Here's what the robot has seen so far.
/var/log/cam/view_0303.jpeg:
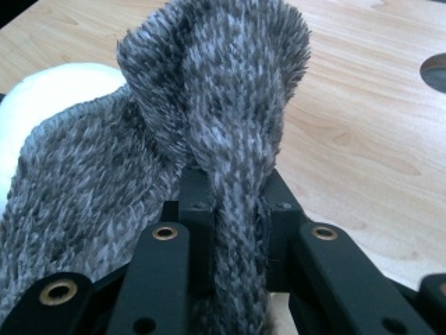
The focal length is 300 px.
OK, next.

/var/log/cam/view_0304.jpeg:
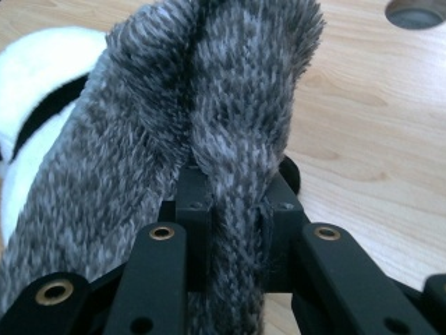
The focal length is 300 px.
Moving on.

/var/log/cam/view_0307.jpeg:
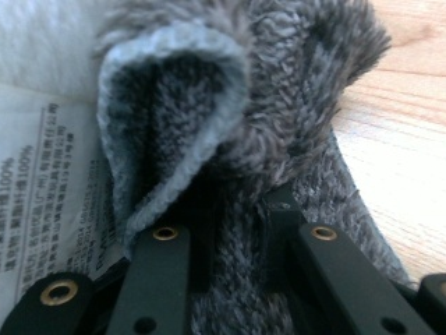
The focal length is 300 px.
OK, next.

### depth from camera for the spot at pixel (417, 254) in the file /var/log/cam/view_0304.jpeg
7.6 inches, roughly.

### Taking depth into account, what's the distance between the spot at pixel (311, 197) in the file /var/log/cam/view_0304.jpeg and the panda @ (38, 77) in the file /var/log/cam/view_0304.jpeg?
7.9 inches

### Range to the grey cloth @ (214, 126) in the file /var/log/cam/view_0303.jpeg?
Around 3.3 inches.

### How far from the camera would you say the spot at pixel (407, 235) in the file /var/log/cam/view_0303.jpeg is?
It's roughly 8.3 inches from the lens.

